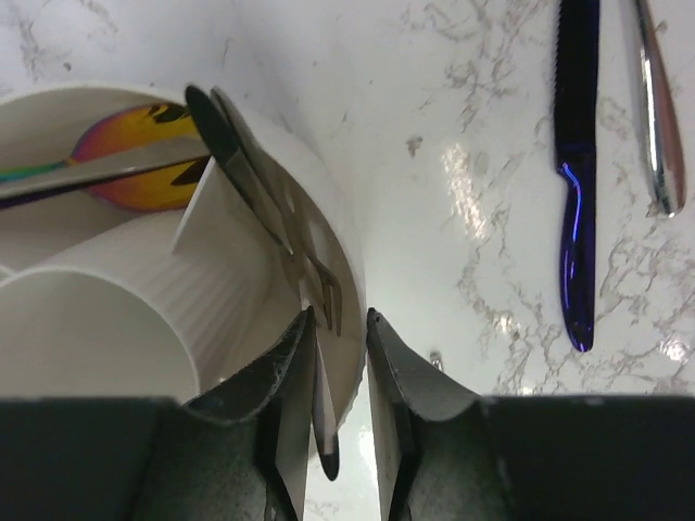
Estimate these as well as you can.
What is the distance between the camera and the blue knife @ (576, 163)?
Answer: 203 millimetres
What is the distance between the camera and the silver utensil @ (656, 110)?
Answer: 197 millimetres
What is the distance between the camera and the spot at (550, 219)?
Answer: 215 millimetres
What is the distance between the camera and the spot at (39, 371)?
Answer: 142 millimetres
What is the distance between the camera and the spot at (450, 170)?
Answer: 209 millimetres
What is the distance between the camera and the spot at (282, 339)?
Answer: 116 millimetres
